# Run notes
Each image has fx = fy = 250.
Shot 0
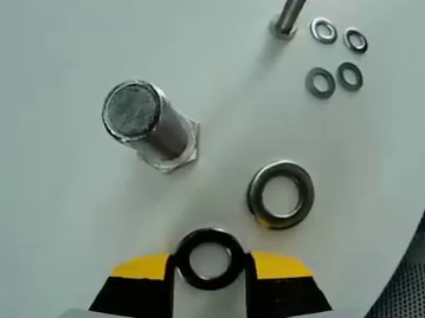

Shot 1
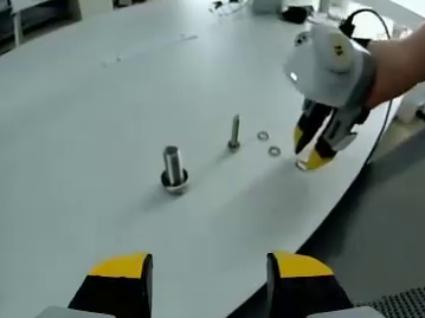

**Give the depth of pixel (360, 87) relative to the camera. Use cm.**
Roughly 21.2 centimeters from the viewpoint.

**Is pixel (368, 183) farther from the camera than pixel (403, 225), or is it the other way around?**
Pixel (368, 183), it's more distant.

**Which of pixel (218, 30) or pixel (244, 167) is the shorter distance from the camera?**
Should be pixel (244, 167).

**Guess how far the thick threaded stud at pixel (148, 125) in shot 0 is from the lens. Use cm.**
Roughly 6.6 centimeters from the viewpoint.

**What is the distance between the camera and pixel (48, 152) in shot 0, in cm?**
13.2 centimeters, roughly.

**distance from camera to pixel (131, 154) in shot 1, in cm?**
Depth: 37.1 centimeters.

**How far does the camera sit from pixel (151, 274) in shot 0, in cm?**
Its depth is about 8.6 centimeters.

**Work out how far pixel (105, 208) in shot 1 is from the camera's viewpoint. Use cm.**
30.5 centimeters or so.

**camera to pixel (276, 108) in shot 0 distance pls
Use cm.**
Pixel (276, 108) in shot 0 sits about 13.5 centimeters away.

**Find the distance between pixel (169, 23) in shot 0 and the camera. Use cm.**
13.8 centimeters, roughly.

